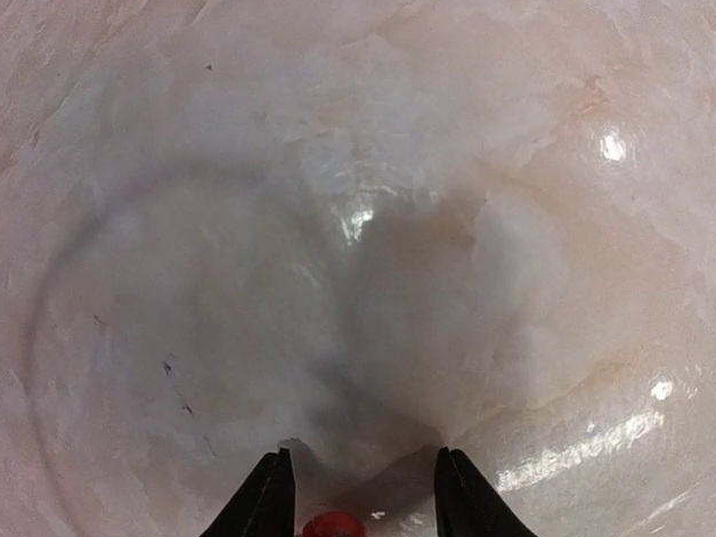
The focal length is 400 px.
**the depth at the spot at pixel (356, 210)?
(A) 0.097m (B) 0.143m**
A

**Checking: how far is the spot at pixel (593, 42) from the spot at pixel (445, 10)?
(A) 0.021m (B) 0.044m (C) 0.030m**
B

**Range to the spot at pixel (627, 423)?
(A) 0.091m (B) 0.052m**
A

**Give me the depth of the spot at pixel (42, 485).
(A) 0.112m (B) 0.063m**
A

